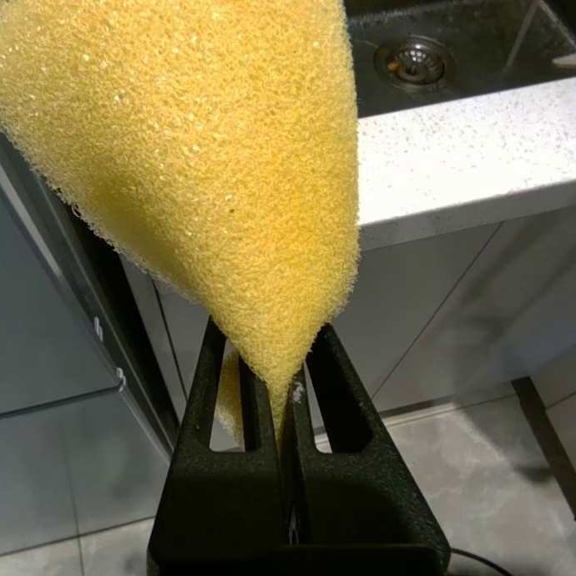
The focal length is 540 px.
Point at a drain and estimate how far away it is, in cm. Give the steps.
Pixel: (414, 59)
Opposite edges: (376, 63), (453, 63)
Span in the image = 453 − 376 = 77 px
Real span ≈ 11.1 cm
Depth = focal length × real span / span in the image = 540 × 11.1 / 77 = 77.8 cm
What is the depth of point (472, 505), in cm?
108.7
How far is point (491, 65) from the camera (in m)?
0.77
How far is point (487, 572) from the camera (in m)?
1.03
